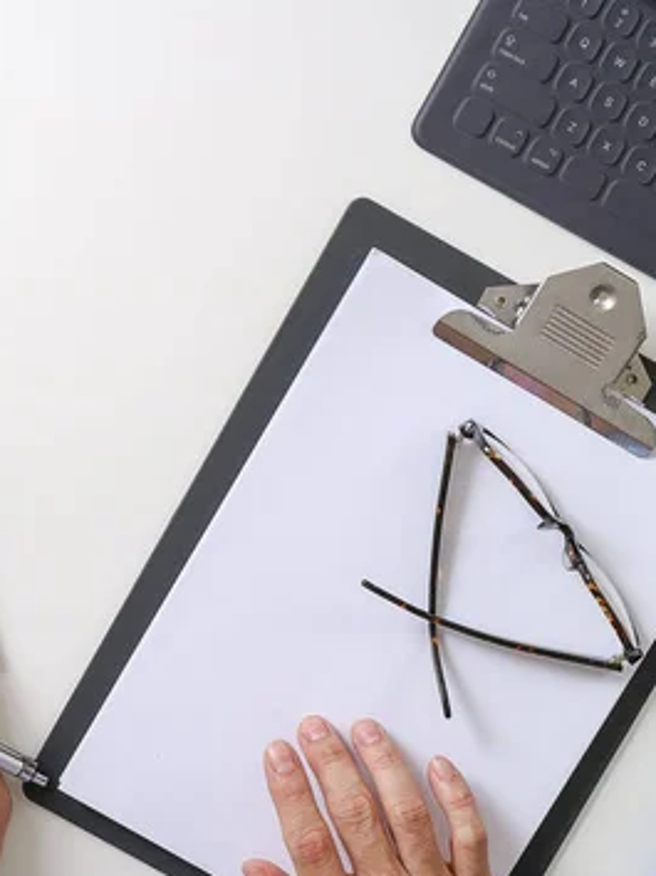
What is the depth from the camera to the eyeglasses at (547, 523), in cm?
67.9
